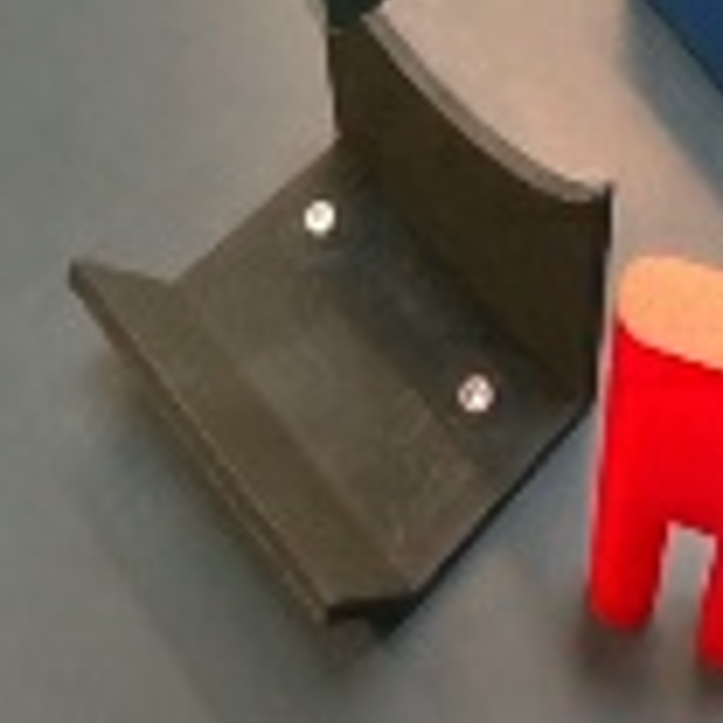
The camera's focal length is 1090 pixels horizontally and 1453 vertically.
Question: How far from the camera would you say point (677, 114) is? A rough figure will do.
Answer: 39 centimetres

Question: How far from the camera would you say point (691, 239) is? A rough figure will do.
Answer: 36 centimetres

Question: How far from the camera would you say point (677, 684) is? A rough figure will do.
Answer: 29 centimetres

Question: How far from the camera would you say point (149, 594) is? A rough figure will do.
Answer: 33 centimetres

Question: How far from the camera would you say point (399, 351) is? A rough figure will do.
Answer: 35 centimetres

